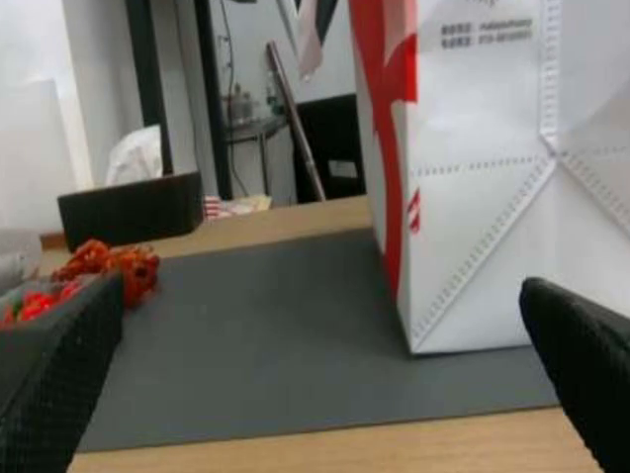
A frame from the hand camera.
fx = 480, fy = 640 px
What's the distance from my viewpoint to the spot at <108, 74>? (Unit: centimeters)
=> 98.4 centimeters
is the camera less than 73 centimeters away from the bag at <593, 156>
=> yes
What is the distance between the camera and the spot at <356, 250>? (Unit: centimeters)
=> 58.2 centimeters
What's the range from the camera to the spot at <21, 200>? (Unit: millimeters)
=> 885 millimeters
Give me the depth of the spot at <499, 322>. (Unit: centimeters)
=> 32.6 centimeters
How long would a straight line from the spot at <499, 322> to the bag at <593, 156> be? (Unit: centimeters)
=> 9.5 centimeters
